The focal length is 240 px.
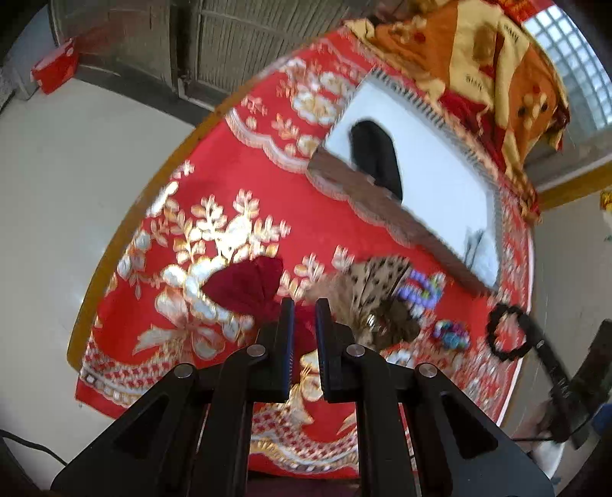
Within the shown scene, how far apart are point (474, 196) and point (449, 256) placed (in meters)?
0.198

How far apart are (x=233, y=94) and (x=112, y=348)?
11.15 inches

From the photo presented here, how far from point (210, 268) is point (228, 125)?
0.136m

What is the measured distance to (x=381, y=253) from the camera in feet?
0.786

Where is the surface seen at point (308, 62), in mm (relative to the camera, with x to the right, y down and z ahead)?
(7, -266, 256)

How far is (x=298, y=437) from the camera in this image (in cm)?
17.3

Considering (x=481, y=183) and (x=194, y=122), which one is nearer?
(x=481, y=183)

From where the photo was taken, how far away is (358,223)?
237 millimetres

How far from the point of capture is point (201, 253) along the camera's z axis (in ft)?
0.593

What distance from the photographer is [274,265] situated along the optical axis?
0.195 metres

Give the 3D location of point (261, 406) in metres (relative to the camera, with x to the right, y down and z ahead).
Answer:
(-0.036, 0.137, 0.171)

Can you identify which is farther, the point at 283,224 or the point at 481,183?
the point at 481,183

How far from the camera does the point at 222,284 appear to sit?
17.9 cm

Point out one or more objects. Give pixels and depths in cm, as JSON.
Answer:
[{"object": "dark red fabric bow", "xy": [245, 287], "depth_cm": 18.0}]

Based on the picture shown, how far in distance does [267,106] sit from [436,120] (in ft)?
0.905

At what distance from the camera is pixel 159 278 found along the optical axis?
0.538ft

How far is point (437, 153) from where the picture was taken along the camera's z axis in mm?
316

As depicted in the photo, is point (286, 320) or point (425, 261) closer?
point (286, 320)
